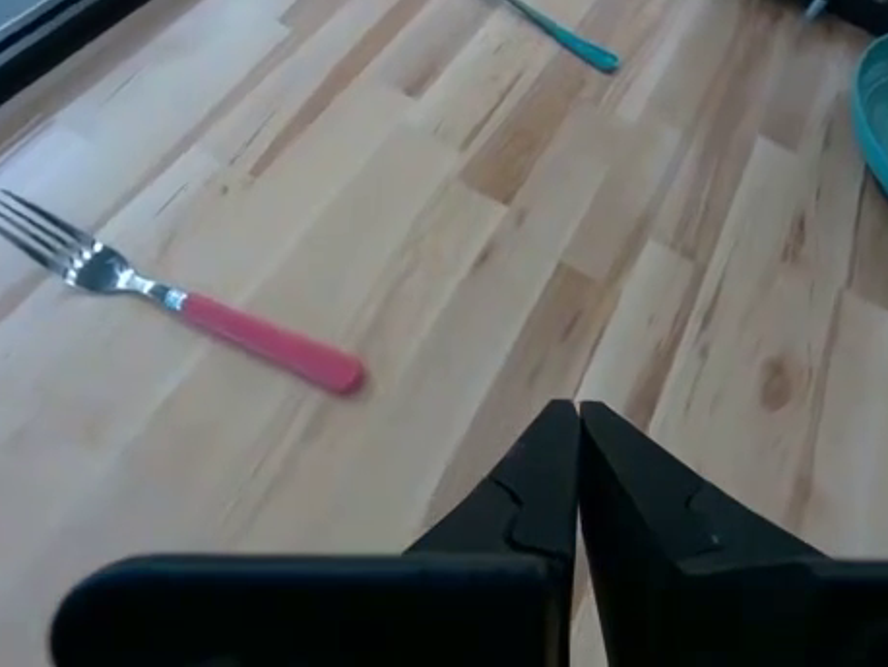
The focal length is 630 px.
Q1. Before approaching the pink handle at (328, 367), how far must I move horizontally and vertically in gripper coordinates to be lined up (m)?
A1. left: 0.113 m, then down: 0.074 m

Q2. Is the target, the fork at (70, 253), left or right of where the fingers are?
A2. left

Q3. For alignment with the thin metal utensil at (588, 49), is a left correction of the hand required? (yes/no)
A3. no

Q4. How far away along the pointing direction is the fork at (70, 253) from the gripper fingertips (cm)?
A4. 21.4 cm

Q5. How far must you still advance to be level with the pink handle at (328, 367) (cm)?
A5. 19.5 cm

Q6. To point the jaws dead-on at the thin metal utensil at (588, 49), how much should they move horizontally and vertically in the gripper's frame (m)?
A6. right: 0.033 m, then up: 0.089 m

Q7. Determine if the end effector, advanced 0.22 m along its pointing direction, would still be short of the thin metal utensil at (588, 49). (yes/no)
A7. yes

